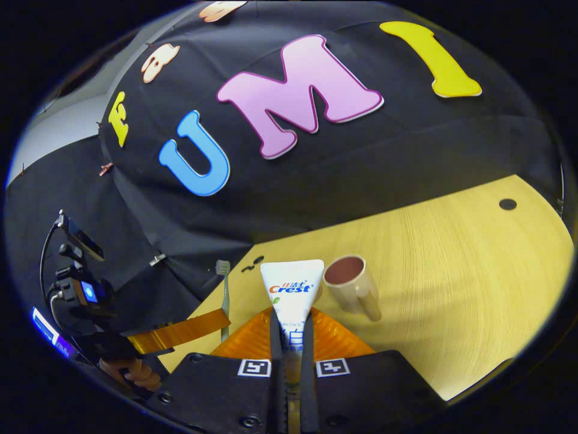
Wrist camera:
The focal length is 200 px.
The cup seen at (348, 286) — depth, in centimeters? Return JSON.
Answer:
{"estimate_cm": 26}
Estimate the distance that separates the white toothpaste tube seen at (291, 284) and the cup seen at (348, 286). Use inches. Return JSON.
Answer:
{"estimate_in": 6}
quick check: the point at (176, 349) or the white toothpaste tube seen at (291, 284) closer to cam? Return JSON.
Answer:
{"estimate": "white toothpaste tube seen at (291, 284)"}
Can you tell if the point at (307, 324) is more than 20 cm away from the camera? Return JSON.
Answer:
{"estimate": false}
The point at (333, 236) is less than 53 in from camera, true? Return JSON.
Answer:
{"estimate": true}
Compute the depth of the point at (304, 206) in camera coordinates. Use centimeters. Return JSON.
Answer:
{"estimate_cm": 63}
